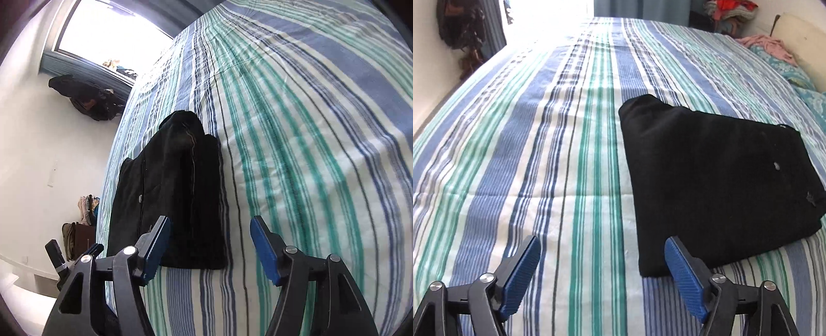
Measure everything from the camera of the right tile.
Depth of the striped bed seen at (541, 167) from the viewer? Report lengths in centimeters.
~23.7 cm
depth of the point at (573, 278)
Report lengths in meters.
~0.151 m
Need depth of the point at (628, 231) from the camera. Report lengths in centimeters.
~18.5 cm
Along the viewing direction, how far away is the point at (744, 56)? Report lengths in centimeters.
~85.1 cm
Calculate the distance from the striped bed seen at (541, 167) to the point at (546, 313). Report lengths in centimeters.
~17.4 cm
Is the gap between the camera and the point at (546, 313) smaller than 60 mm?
no
